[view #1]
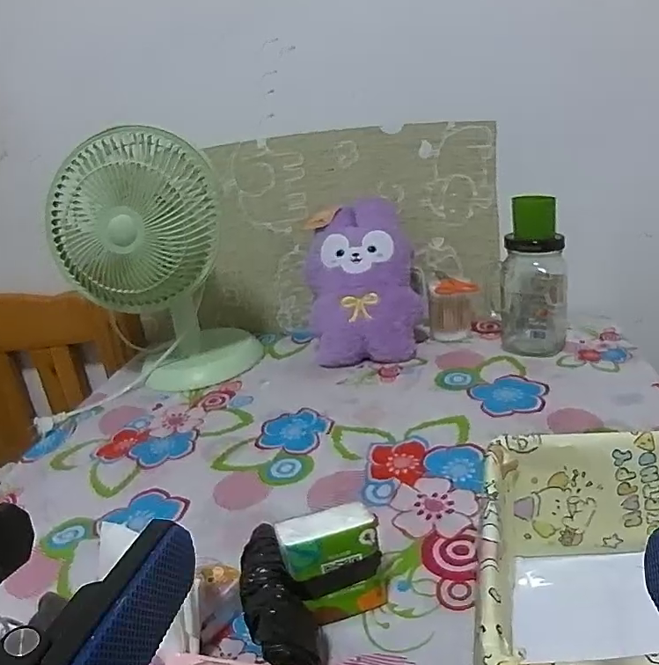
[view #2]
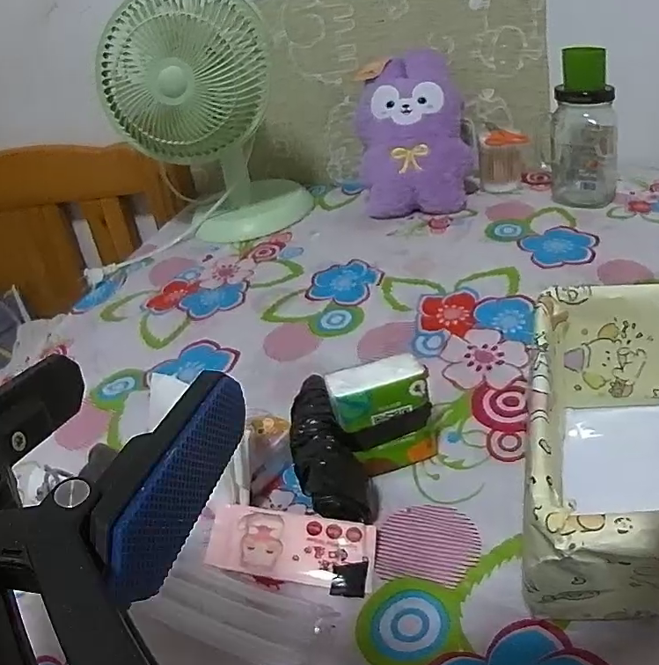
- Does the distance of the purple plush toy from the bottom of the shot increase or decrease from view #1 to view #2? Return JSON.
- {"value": "increase"}
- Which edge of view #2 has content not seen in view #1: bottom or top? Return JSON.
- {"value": "bottom"}
